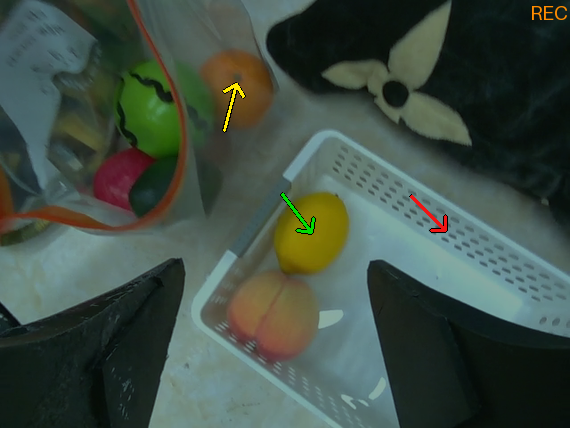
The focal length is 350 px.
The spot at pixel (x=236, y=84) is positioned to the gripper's left.
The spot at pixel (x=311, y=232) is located 6.7in from the end effector's fingertips.
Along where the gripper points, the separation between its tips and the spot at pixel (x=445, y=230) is 5.0in.
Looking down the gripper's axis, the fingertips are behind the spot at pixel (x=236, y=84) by 8.5in.
